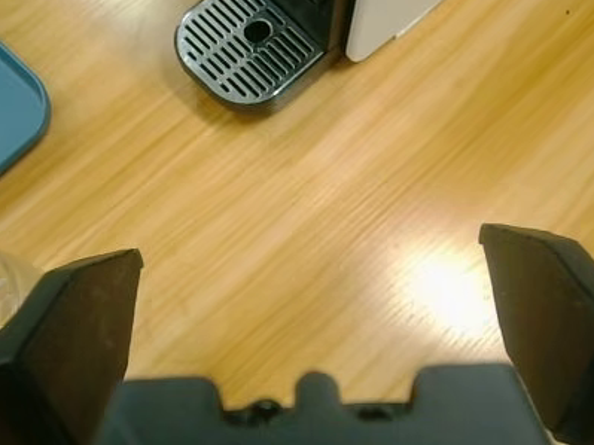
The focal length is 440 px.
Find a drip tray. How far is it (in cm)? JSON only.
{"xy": [243, 49], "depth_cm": 29.0}
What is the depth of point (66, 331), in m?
0.09
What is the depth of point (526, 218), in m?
0.31
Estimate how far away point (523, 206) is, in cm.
31.1
